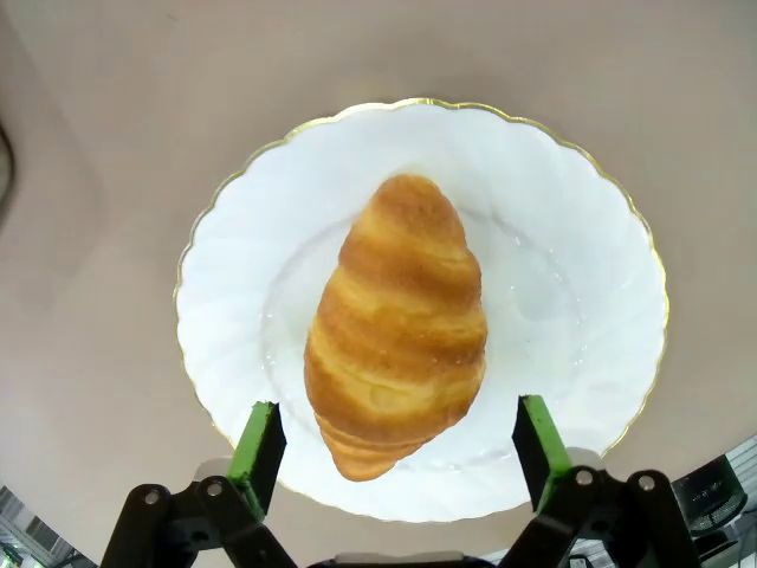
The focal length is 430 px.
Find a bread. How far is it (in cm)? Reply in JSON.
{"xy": [395, 327], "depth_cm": 13.4}
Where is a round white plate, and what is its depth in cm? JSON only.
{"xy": [567, 285], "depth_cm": 15.8}
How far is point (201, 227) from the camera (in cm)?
15.8
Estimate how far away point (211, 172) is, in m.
0.162
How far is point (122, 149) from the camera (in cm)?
15.9
